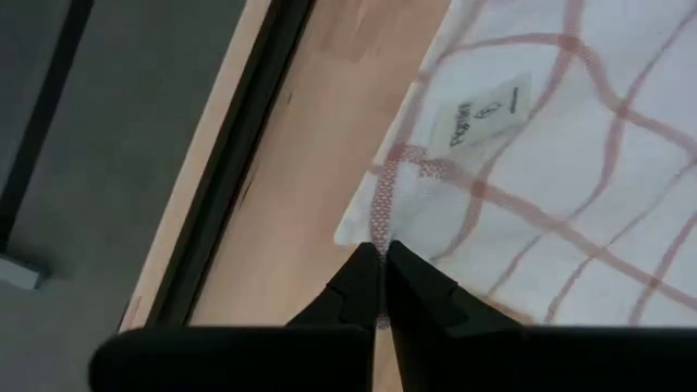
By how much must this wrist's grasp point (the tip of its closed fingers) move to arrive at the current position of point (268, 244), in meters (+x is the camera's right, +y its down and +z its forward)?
(-0.066, 0.011, 0.127)

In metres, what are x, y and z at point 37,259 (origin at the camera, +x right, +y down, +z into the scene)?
(-0.944, 0.181, 1.048)

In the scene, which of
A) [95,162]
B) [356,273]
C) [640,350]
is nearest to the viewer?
[640,350]

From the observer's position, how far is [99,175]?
1.042m

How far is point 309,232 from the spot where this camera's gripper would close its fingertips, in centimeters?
13.1

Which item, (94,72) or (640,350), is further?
(94,72)

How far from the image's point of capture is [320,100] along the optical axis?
0.772 ft

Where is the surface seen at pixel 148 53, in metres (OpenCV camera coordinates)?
(-0.605, -0.434, 1.042)

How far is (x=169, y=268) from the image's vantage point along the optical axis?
0.749 feet

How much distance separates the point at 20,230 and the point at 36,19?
0.643 m

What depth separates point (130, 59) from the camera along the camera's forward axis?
1.045 metres

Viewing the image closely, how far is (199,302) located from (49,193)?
114.7 centimetres

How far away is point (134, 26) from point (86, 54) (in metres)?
0.171

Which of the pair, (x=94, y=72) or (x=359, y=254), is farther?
(x=94, y=72)

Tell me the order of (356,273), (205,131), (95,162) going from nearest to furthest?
(356,273)
(205,131)
(95,162)

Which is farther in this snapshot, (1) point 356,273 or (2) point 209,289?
(2) point 209,289

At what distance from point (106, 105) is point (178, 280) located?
1.077 meters

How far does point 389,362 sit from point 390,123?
0.515 feet

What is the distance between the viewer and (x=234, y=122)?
224mm

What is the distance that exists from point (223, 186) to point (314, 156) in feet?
0.202

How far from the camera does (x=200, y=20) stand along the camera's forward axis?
103.5cm

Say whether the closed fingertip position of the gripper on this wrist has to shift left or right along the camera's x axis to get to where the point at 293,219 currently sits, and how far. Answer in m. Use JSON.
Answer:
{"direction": "left", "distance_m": 0.049}

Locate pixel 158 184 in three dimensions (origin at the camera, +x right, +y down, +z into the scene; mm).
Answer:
(-567, -44, 1030)

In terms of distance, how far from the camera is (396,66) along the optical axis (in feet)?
0.764

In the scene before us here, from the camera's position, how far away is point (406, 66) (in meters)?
0.232

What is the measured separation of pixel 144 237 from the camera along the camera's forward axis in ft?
3.382

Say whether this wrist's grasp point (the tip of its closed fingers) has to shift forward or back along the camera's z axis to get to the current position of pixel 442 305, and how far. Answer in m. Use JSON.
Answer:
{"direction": "back", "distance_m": 0.043}
